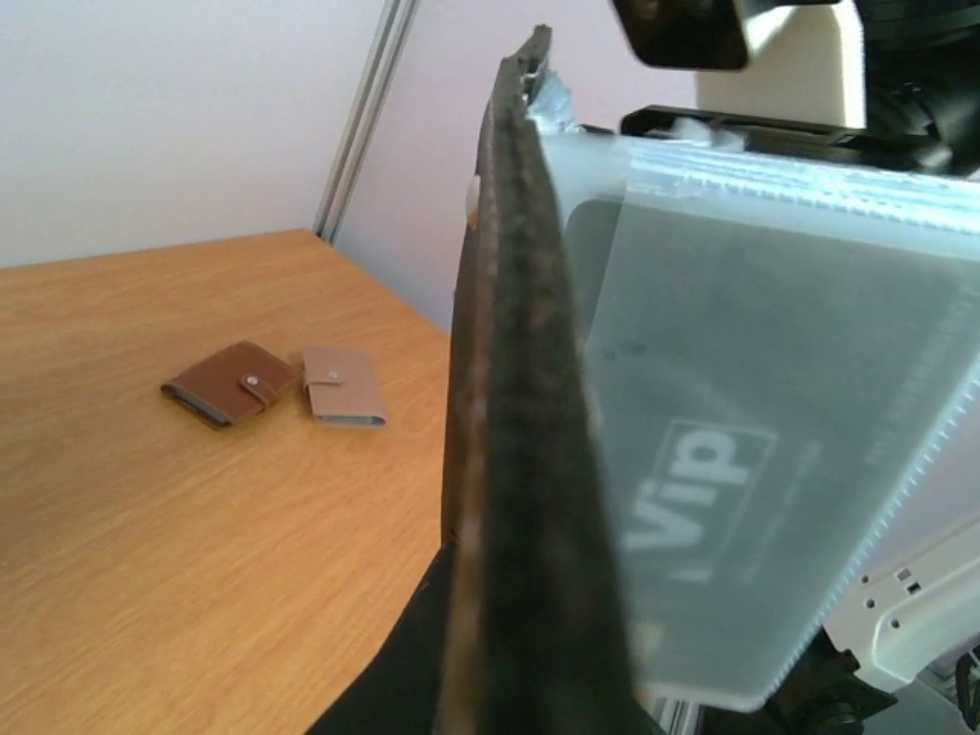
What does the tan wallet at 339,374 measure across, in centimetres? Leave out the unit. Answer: 7.7
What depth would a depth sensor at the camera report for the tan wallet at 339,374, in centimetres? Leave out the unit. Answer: 63.6
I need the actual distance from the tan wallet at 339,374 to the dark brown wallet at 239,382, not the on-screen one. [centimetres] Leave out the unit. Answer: 10.6
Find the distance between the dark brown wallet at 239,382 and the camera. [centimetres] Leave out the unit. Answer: 56.2
